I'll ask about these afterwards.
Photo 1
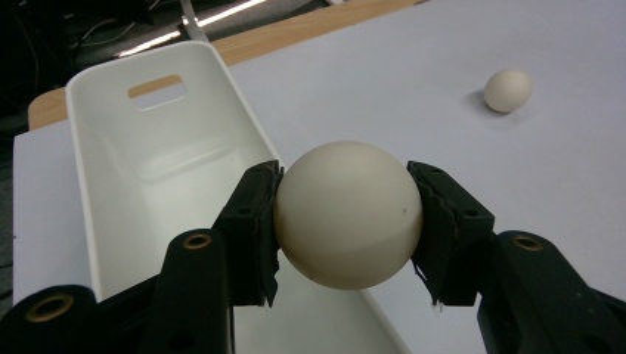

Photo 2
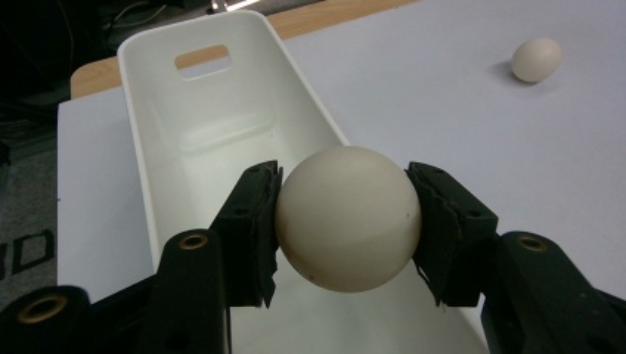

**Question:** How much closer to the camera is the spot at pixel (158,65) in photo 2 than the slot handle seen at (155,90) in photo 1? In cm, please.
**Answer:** 12.1 cm

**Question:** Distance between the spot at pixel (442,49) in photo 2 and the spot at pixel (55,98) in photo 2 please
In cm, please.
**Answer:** About 155.9 cm

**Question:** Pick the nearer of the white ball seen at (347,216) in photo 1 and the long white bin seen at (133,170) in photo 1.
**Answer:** The white ball

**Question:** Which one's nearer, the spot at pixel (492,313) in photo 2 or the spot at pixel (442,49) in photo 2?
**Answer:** The spot at pixel (492,313) in photo 2

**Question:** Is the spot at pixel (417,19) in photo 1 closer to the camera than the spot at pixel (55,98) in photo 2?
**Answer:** Yes

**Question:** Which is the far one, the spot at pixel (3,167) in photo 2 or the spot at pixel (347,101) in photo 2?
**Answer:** The spot at pixel (3,167) in photo 2

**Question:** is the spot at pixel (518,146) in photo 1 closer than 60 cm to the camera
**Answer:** Yes

